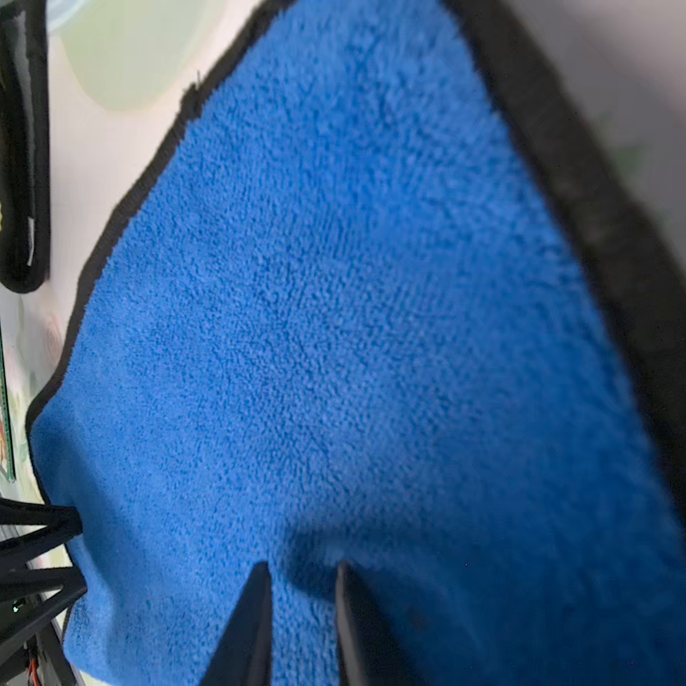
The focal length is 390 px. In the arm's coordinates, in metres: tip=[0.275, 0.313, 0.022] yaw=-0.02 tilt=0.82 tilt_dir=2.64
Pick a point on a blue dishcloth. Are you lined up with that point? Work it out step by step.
Blue dishcloth: pixel (347, 382)
Going straight down, the gripper lands at: (314, 562)
Error right in the image ~ 0.010 m
Error up in the image ~ 0.046 m
Image right, in the arm's axes = (cos(yaw), sin(yaw)) = (cos(-0.02), sin(-0.02)) = (1.000, -0.020)
Image up, in the arm's axes = (-sin(yaw), cos(yaw)) = (0.020, 1.000)
Move = error right * image right + error up * image up = 0.010 * (1.000, -0.020) + 0.046 * (0.020, 1.000) = (0.011, 0.046) m
Target = tip + move = (0.275, 0.313) + (0.011, 0.046) = (0.286, 0.359) m
Distance to move = sqrt(0.011**2 + 0.046**2) = 0.047 m
Lined up (within 0.02 m)? 0.047 >= 0.02, so no
